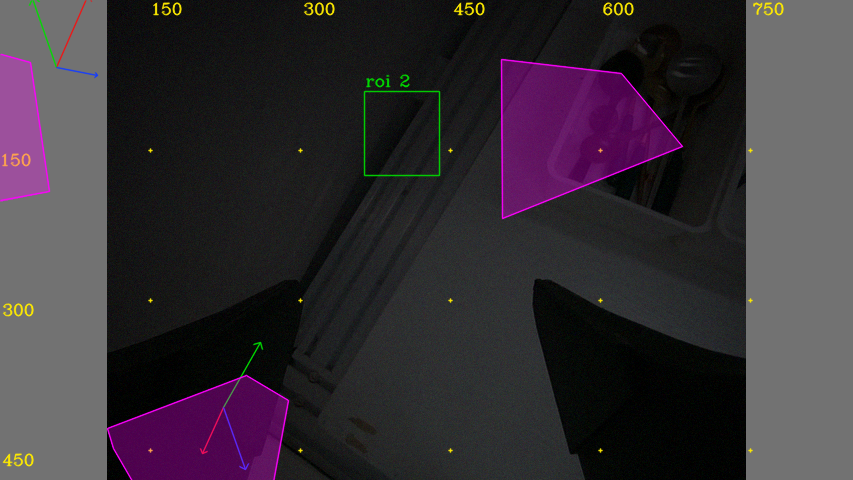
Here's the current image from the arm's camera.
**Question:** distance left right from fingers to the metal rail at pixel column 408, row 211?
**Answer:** About 1.9 centimeters left, I think.

